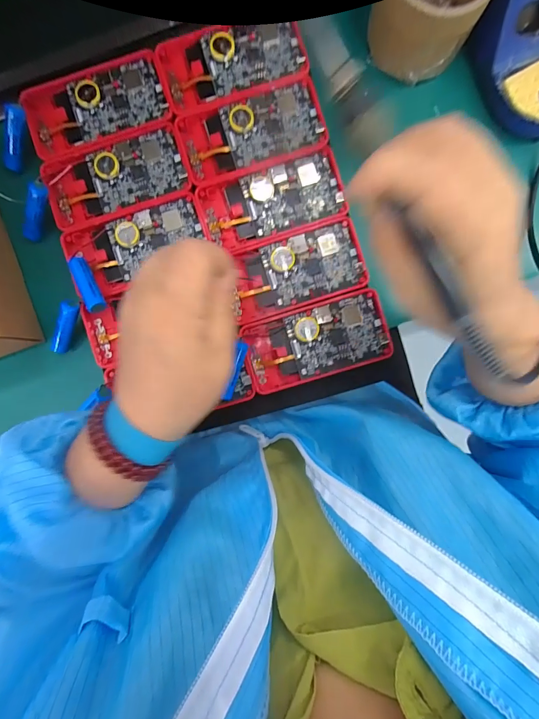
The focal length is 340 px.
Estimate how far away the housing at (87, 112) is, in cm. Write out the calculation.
Edge pixels: (29, 129), (166, 82)
Actual size ≈ 12.7 cm
Size in the image = √((166 − 29)² + (129 − 82)²) = 145 px
Depth = focal length × actual size ÷ size in the image = 340 × 12.7 ÷ 145 = 29.8 cm
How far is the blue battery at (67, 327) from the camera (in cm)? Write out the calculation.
Edge pixels: (71, 302), (59, 354)
Actual size ≈ 4.7 cm
Size in the image = √((71 − 59)² + (354 − 302)²) = 53 px
Depth = focal length × actual size ÷ size in the image = 340 × 4.7 ÷ 53 = 30.2 cm
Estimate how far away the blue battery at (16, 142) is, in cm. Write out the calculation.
Edge pixels: (15, 103), (13, 172)
Actual size ≈ 6.0 cm
Size in the image = √((15 − 13)² + (172 − 103)²) = 69 px
Depth = focal length × actual size ÷ size in the image = 340 × 6.0 ÷ 69 = 29.6 cm
